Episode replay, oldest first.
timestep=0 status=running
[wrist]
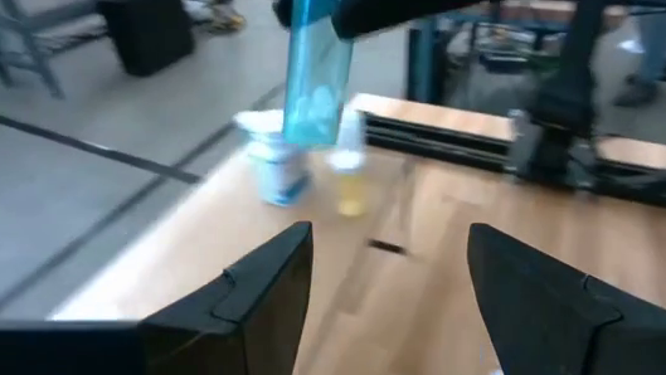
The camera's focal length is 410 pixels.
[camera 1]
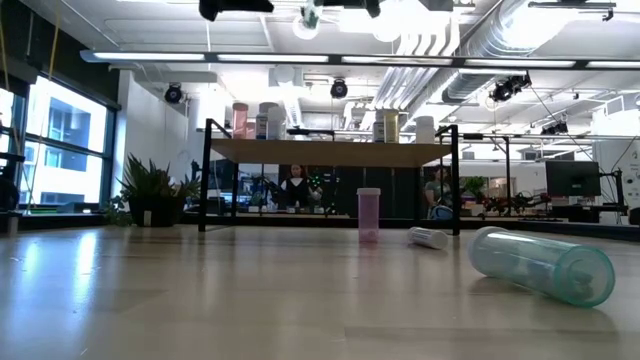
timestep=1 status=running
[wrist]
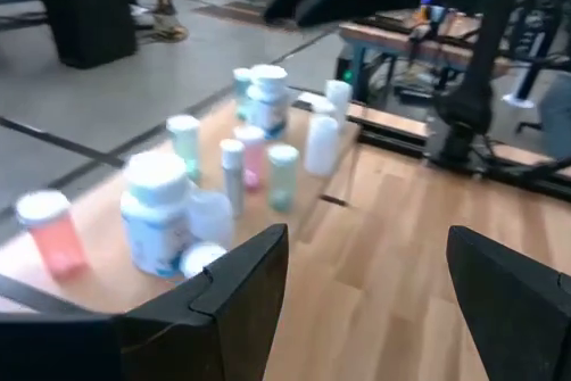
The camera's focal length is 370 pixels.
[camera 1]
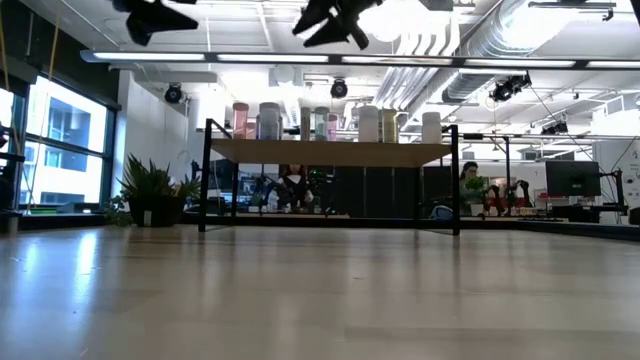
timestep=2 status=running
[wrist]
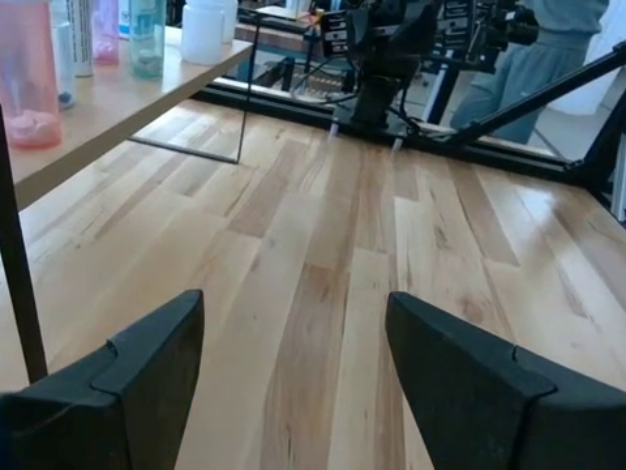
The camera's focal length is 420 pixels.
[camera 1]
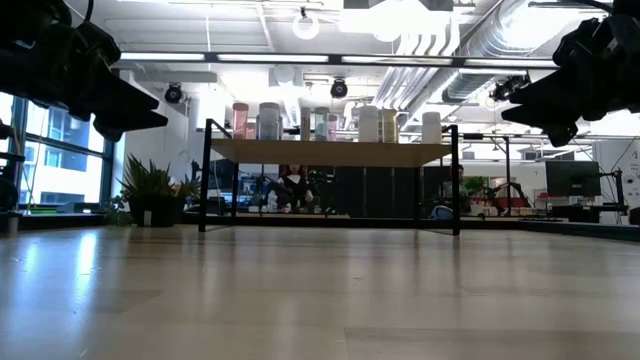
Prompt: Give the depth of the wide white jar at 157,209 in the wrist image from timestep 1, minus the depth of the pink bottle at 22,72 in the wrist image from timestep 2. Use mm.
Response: 82

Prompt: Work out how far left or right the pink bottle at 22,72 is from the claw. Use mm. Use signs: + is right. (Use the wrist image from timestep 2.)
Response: -105

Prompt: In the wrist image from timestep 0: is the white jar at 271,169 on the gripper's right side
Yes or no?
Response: No

